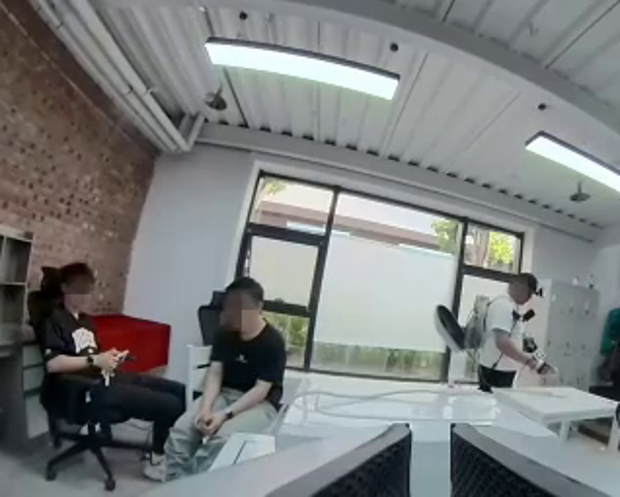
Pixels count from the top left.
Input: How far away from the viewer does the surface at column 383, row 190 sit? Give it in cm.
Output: About 349.4 cm.
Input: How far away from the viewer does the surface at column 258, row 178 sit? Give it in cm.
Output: About 377.7 cm.
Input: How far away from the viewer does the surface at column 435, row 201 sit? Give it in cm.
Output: About 338.2 cm.
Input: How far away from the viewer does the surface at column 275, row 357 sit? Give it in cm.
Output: About 174.2 cm.
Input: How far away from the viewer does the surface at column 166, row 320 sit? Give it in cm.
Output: About 330.0 cm.
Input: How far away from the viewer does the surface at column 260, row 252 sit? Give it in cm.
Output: About 366.6 cm.
